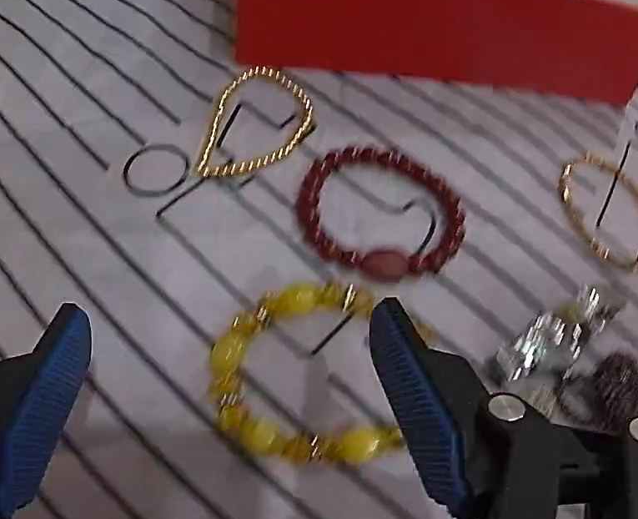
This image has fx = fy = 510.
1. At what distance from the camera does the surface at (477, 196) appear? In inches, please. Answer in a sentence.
Looking through the camera, the surface at (477, 196) is about 8.2 in away.
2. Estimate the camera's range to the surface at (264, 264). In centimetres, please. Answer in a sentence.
Looking through the camera, the surface at (264, 264) is about 17.9 cm away.
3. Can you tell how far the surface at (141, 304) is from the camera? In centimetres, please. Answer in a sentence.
Looking through the camera, the surface at (141, 304) is about 16.5 cm away.
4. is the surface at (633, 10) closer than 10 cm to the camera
No
